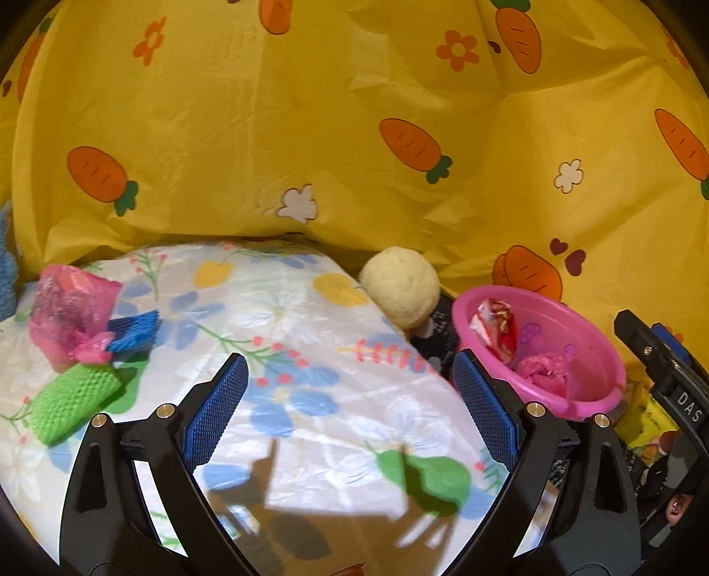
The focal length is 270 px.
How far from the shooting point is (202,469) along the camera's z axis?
0.144 m

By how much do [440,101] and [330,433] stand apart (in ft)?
1.775

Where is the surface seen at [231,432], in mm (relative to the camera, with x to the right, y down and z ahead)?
(-98, 123, 181)

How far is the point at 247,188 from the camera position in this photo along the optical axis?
0.334 meters

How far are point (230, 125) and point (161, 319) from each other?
0.831 feet

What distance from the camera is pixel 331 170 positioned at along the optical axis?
395 millimetres

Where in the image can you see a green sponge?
(73, 399)

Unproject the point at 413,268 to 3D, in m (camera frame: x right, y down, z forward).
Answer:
(0.102, -0.022, 0.432)

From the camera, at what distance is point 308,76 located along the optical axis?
0.301 m

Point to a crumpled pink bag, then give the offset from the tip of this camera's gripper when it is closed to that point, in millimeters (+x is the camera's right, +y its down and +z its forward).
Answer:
(542,370), offset (211, 63, 100)

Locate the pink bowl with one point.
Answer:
(597, 390)

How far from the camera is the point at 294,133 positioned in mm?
314

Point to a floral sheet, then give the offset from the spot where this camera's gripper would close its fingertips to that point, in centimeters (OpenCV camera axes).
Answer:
[288,337], offset (-6.8, 2.5, 15.6)

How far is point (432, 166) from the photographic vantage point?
0.487m

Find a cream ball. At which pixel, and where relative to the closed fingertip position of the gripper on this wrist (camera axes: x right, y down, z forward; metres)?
[398,286], offset (0.075, -0.028, 0.290)

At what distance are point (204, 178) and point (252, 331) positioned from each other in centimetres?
22.0

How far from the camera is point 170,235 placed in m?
0.367

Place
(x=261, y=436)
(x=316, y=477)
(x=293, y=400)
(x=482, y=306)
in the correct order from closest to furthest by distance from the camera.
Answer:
1. (x=316, y=477)
2. (x=261, y=436)
3. (x=293, y=400)
4. (x=482, y=306)

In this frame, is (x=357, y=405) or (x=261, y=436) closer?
(x=261, y=436)

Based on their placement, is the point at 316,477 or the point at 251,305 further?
the point at 251,305

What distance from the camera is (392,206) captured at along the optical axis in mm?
519

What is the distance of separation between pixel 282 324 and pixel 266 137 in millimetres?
233

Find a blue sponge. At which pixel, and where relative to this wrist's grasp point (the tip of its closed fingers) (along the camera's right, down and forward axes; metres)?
(133, 330), offset (-0.244, 0.020, 0.096)
